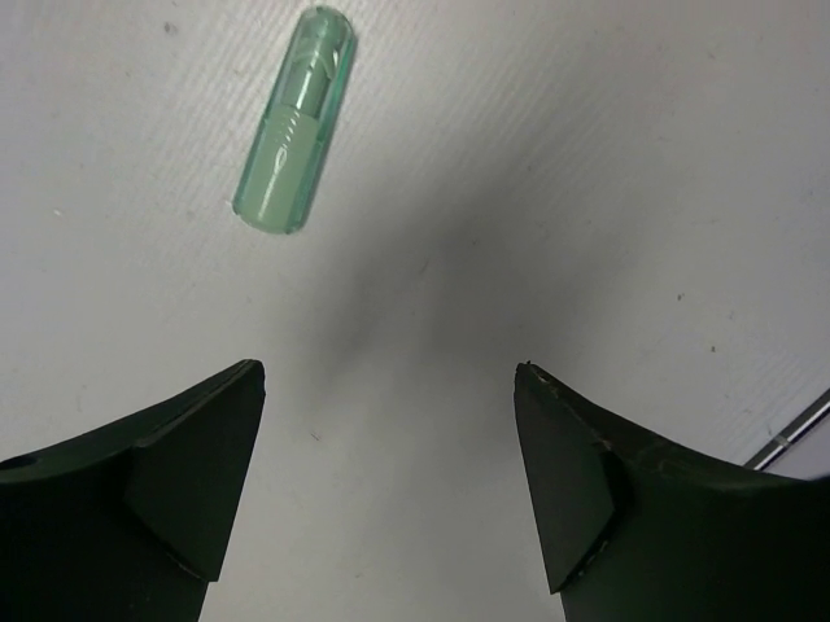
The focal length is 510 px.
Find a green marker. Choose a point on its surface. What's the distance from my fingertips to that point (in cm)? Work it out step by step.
Where the fingertips would meet: pixel (386, 373), depth ≈ 14.9 cm
Green marker: pixel (272, 201), depth ≈ 20.0 cm
Ahead = object depth − fingertip depth = 20.0 − 14.9 = 5.1 cm
Right of the fingertips ≈ -4.7 cm
Down from the fingertips ≈ -6.2 cm
Distance = √(ahead² + right² + down²) = √(5.1² + (-4.7)² + (-6.2)²) = 9.3 cm
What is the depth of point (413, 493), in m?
0.274
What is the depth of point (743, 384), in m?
0.254
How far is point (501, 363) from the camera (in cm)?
24.5
